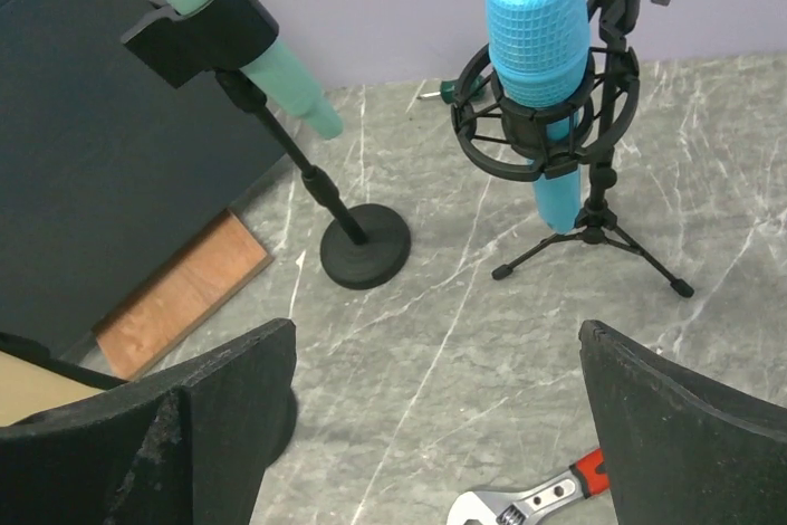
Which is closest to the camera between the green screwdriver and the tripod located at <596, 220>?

green screwdriver

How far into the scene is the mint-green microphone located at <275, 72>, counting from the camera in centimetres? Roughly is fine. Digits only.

32

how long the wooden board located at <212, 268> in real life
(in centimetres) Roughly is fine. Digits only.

22

